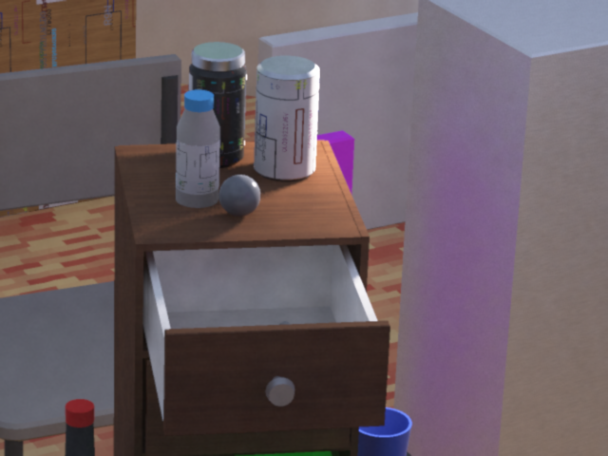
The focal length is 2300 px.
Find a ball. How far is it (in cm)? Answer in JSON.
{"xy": [239, 195], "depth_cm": 234.7}
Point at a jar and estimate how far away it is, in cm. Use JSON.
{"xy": [228, 92], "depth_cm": 244.6}
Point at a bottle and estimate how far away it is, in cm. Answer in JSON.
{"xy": [198, 152], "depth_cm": 236.3}
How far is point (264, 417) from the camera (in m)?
2.204
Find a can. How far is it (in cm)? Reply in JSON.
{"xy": [286, 118], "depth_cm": 242.4}
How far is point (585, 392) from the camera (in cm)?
383.0
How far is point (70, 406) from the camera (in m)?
2.386
